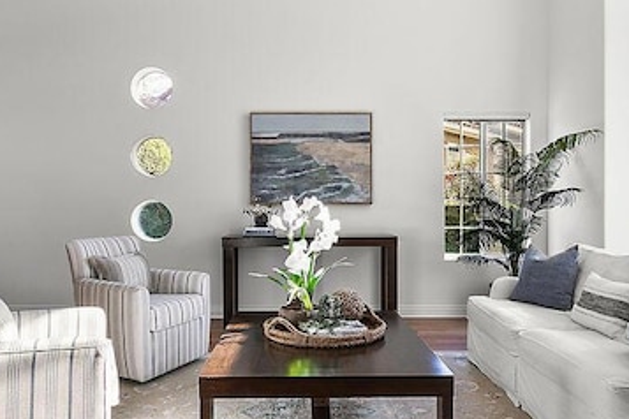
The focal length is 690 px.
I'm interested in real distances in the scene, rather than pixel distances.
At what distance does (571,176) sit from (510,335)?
2.60 meters

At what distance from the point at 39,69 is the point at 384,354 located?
15.4 ft

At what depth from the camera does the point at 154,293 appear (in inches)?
185

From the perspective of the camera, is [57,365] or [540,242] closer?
[57,365]

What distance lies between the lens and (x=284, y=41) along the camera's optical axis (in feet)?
20.6

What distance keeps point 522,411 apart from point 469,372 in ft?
2.60

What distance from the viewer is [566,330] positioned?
3.43 meters

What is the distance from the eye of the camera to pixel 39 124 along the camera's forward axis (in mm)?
6260

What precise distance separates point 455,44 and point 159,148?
9.37 ft

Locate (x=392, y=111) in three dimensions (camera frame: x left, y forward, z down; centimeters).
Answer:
(-71, 629, -89)

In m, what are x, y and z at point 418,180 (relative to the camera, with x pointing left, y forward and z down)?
(-0.95, 6.31, -0.26)

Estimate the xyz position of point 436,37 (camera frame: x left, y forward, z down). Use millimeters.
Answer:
(-1107, 6293, -1562)

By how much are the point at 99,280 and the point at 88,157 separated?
2.37 meters

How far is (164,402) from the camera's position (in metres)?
3.65

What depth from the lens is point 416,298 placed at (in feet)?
20.8

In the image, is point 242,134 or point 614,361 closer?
point 614,361

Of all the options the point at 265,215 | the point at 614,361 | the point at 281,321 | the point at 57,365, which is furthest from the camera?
the point at 265,215

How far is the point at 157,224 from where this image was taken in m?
6.31

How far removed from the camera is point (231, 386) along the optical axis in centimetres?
264

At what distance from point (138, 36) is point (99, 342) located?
448 centimetres

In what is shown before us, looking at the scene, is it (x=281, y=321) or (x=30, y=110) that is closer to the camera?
(x=281, y=321)

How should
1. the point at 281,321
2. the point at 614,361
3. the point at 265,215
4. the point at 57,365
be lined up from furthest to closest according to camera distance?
the point at 265,215
the point at 281,321
the point at 614,361
the point at 57,365

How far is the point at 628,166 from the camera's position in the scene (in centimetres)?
522
